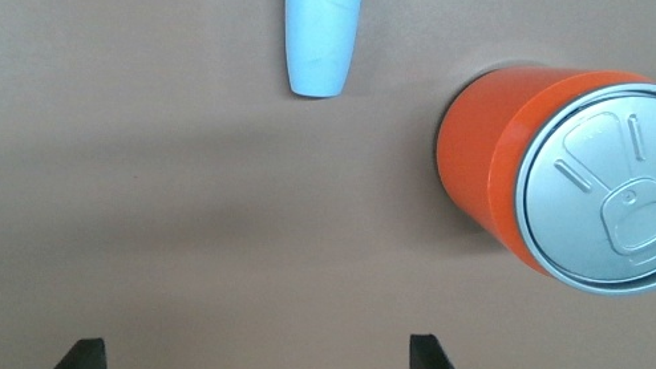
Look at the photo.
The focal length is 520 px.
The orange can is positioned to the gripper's right.
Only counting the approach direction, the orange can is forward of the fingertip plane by 222 mm.
